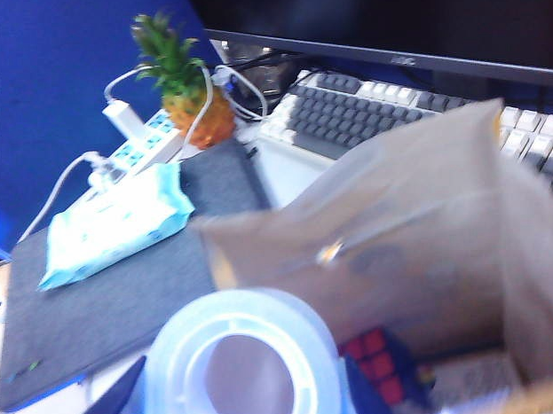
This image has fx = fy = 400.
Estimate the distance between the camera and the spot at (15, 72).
60.2 cm
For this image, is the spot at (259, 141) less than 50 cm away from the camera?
no
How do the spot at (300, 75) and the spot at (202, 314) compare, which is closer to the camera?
the spot at (202, 314)
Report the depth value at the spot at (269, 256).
21.9 cm
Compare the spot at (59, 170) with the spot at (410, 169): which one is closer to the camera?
the spot at (410, 169)
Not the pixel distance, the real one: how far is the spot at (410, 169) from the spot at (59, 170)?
67.9 cm
